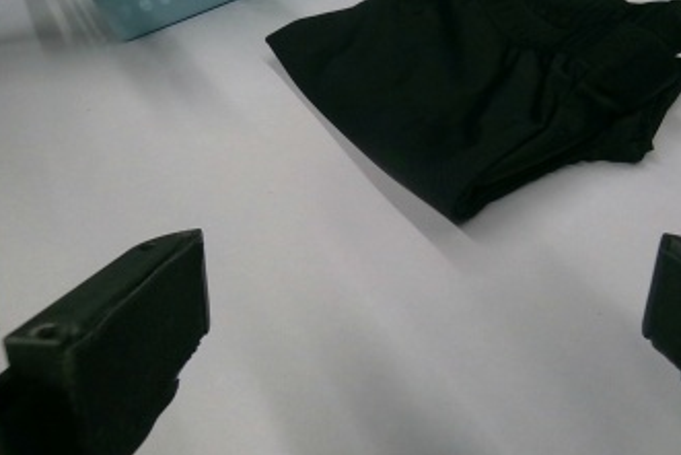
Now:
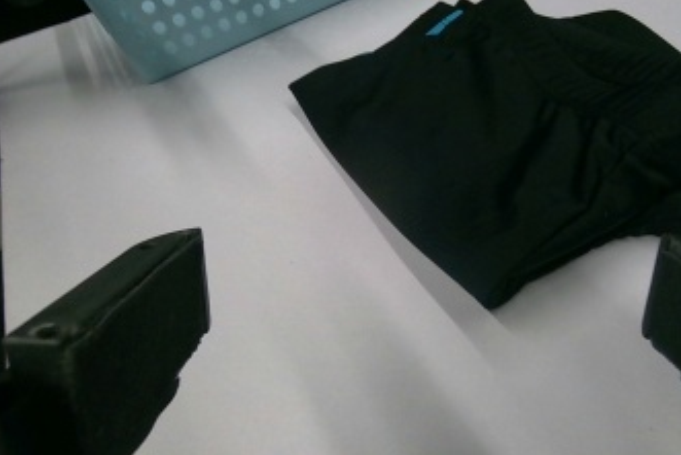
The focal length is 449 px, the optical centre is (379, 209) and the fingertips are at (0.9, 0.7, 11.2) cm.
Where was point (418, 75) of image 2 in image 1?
[391, 26]
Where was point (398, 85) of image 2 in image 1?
[371, 36]
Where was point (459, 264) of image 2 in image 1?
[428, 180]
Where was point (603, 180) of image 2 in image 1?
[559, 104]
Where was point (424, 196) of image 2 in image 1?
[395, 128]
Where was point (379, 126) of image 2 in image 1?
[353, 71]
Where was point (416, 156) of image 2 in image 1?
[387, 96]
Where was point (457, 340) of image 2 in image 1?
[427, 251]
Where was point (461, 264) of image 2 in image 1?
[430, 179]
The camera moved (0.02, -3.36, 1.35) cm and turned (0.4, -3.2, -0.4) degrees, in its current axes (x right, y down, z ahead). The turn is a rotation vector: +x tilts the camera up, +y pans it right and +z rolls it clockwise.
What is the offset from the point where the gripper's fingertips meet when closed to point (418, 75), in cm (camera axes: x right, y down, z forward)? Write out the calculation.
Same point in image 1: (391, 26)
Lens distortion: small
Corrected for the turn = (391, 26) rotated by (-0.4, 3.2, 0.4) degrees = (417, 29)
Shift in y = 29 − 75 = -46 px
Pixels from centre = 29 − 209 = -180 px
Depth = (focal length × move down − pixels from centre × move ahead) ÷ shift = (449 × (-3.36) − (-180) × 1.35) ÷ (-46) = (-1508.64 − (-243)) ÷ (-46) = -1265.64 ÷ (-46) = 27.5 cm
Right of the camera = (x − centre x) × depth ÷ focal length = (418 − 379) × 27.5 ÷ 449 = 2.4 cm
Down from the camera = (y − centre y) × depth ÷ focal length = (75 − 209) × 27.5 ÷ 449 = -8.2 cm
Offset = (right, down, depth) − fingertips = (2.4, -8.2, 27.5) − (0.9, 0.7, 11.2) = (1.5, -8.9, 16.3) cm
Is that point where the fingertips would close? no
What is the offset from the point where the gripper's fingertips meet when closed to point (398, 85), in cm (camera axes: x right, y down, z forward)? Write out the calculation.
Same point in image 1: (371, 36)
Lens distortion: small
Corrected for the turn = (371, 36) rotated by (-0.4, 3.2, 0.4) degrees = (397, 40)
Shift in y = 40 − 85 = -45 px
Pixels from centre = 40 − 209 = -169 px
Depth = (focal length × move down − pixels from centre × move ahead) ÷ shift = (449 × (-3.36) − (-169) × 1.35) ÷ (-45) = (-1508.64 − (-228.15)) ÷ (-45) = -1280.49 ÷ (-45) = 28.5 cm
Right of the camera = (x − centre x) × depth ÷ focal length = (398 − 379) × 28.5 ÷ 449 = 1.2 cm
Down from the camera = (y − centre y) × depth ÷ focal length = (85 − 209) × 28.5 ÷ 449 = -7.9 cm
Offset = (right, down, depth) − fingertips = (1.2, -7.9, 28.5) − (0.9, 0.7, 11.2) = (0.3, -8.6, 17.3) cm
Is that point where the fingertips would close? no
